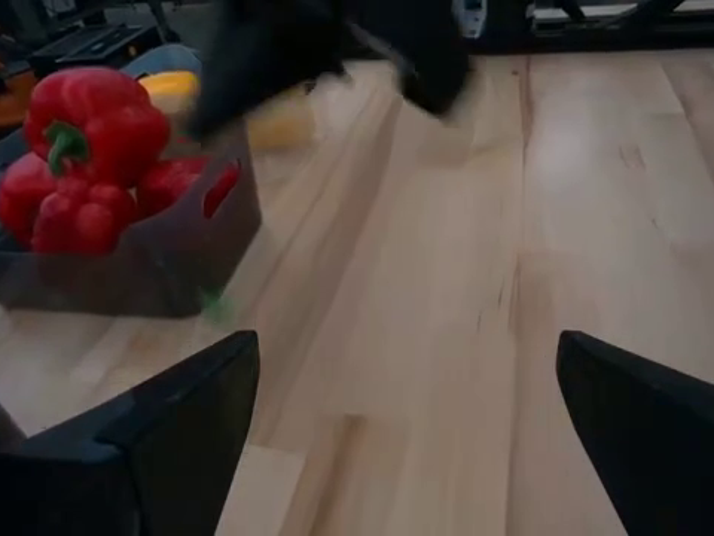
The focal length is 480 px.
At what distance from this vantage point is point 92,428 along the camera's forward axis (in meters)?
0.064

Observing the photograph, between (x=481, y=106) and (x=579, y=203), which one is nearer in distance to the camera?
(x=579, y=203)

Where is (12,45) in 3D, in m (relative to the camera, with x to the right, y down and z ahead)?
(-1.643, -1.063, 2.338)

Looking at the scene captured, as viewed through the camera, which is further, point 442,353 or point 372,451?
point 442,353

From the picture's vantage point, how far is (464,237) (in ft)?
1.118

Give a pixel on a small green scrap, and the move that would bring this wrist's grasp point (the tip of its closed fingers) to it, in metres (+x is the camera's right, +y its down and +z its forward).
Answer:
[213, 304], offset (-0.109, 0.004, 0.216)

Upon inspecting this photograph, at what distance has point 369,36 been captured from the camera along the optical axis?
17.8 cm

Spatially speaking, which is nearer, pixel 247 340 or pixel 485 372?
pixel 247 340

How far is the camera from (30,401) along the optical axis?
285mm

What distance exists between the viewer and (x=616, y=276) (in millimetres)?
293

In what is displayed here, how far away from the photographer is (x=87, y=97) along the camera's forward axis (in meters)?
0.300

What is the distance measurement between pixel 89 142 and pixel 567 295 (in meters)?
0.308

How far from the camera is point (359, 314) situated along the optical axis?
0.980 ft

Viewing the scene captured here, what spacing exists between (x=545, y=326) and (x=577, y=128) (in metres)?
0.247

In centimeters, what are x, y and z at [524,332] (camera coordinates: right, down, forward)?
(9.5, 3.7, 27.0)

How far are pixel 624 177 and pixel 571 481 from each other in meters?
0.257

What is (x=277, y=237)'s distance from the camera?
373 millimetres

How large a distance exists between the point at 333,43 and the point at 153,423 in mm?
188
